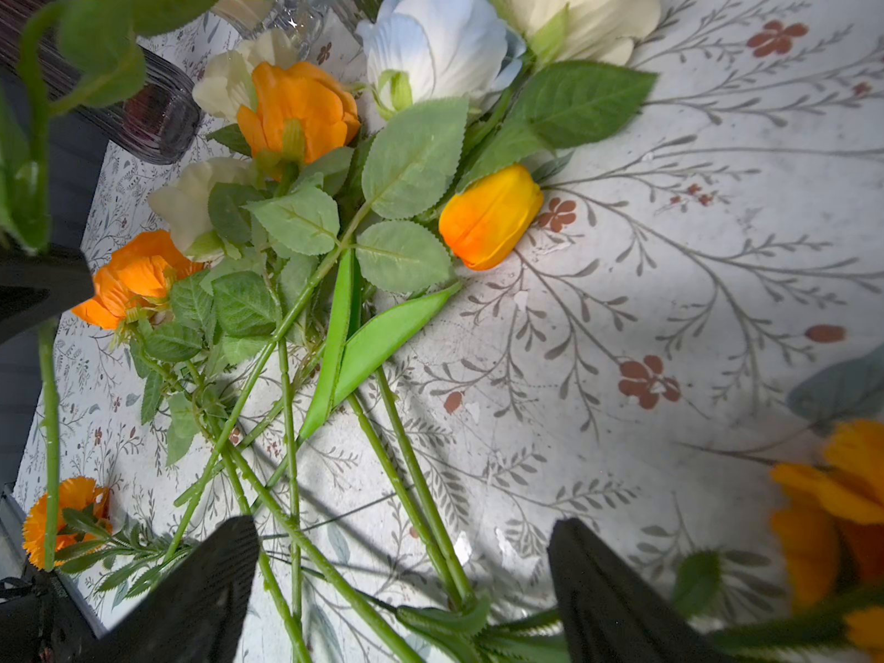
- Using a heat-style depth colormap where near is light and far is dark, would the ruffled orange marigold at pixel x=132, y=279 or the orange bud at pixel x=486, y=217 be the lighter patch? Answer the ruffled orange marigold at pixel x=132, y=279 or the orange bud at pixel x=486, y=217.
- the orange bud
- From the camera's view, does putting your hand on the left side of the ruffled orange marigold at pixel x=132, y=279 and pushing move the ruffled orange marigold at pixel x=132, y=279 toward the orange bud at pixel x=486, y=217?
- yes
- If this photo were mirrored horizontally, on which side of the gripper would the ruffled orange marigold at pixel x=132, y=279 appear, right or left?
- right
